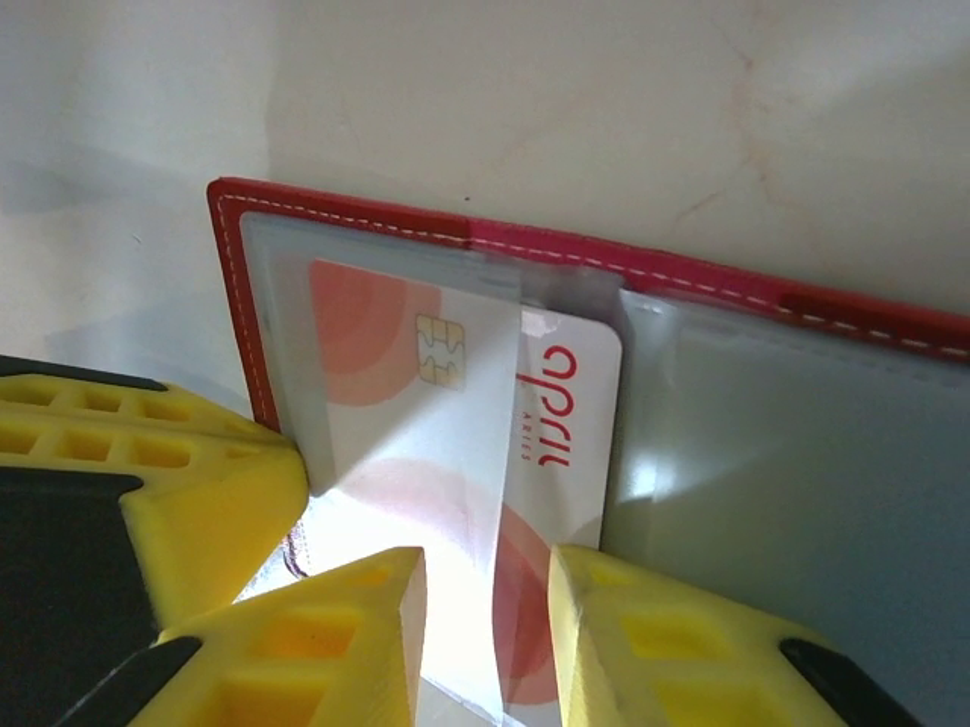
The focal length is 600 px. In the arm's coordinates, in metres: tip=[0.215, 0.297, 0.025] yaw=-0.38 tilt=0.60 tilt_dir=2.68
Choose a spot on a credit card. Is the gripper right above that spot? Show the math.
Credit card: at (455, 409)
Where the gripper would land: (517, 547)
Gap right in the image ≈ -0.012 m
Gap up in the image ≈ 0.022 m
Image right, in the arm's axes = (cos(yaw), sin(yaw)) = (cos(-0.38), sin(-0.38)) = (0.929, -0.371)
Image up, in the arm's axes = (-sin(yaw), cos(yaw)) = (0.371, 0.929)
Move = gap right · image right + gap up · image up = -0.012 · (0.929, -0.371) + 0.022 · (0.371, 0.929) = (-0.003, 0.025) m
Target = tip + move = (0.215, 0.297) + (-0.003, 0.025) = (0.212, 0.322) m
Distance to move = √((-0.003)² + 0.025²) = 0.025 m
Lined up (within 0.02 m)? 0.025 ≥ 0.02, so no
